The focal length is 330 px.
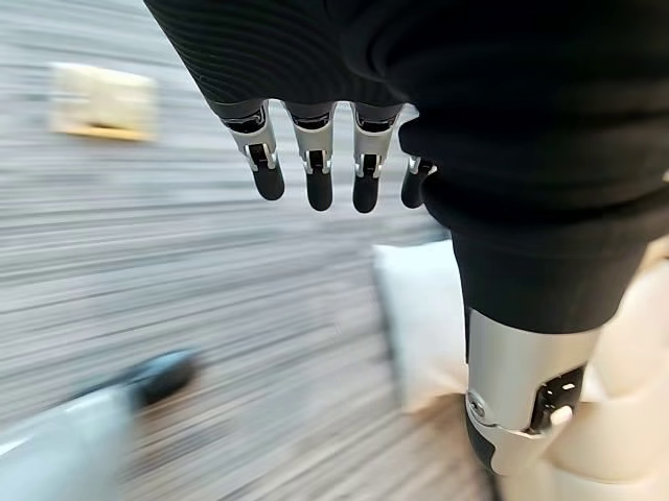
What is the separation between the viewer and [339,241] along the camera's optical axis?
701 millimetres

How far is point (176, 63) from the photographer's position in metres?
0.549

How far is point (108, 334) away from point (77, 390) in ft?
0.266

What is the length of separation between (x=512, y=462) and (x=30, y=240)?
585 millimetres

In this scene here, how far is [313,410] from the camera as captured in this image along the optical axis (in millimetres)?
630

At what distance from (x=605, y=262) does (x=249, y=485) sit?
2.162 ft

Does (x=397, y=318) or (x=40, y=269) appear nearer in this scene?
(x=40, y=269)

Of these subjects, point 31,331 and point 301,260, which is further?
point 301,260

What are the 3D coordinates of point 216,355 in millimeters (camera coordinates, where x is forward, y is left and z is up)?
(548, 210, -146)

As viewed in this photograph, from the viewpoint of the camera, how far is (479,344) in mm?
69

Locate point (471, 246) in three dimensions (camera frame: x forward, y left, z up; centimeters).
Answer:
(5.8, -2.3, 0.4)

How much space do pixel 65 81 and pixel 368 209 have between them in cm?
54.1

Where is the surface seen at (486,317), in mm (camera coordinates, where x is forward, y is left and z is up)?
(63, -28, -10)

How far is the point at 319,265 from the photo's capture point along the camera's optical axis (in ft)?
2.198

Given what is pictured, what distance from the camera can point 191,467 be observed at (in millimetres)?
513

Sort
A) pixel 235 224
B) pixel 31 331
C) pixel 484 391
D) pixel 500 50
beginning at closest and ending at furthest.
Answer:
pixel 500 50 → pixel 484 391 → pixel 31 331 → pixel 235 224

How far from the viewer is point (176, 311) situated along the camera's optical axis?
52.2 centimetres

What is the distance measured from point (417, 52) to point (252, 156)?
0.388 ft

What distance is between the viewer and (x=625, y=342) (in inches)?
24.33

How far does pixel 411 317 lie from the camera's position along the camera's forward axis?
733 mm

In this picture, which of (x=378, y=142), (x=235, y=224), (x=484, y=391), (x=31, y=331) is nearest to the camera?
(x=484, y=391)

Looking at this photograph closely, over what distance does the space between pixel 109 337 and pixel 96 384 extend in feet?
0.216

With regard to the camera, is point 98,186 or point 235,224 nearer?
point 98,186
